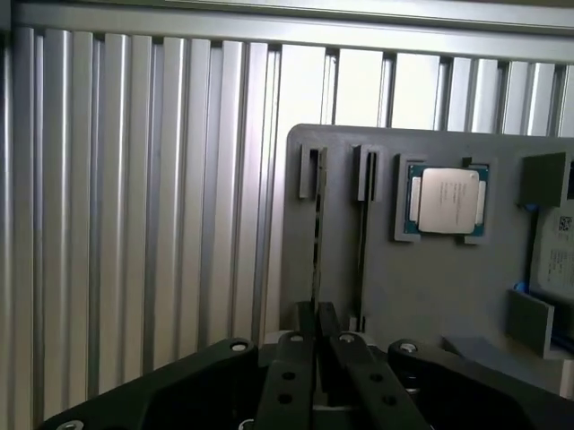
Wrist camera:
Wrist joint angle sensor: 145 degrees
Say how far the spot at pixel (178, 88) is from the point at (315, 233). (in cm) 13.8 cm
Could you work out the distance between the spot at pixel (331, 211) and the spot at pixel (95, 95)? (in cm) 18.3 cm
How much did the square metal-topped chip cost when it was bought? I can't tell its price from a photo.
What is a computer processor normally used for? It carries out a computer's instructions and calculations.
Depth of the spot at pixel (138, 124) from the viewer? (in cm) 24.5 cm
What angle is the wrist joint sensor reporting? 145 degrees
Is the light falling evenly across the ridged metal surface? No, some of the ridges are brightly lit while others are much dimmer.
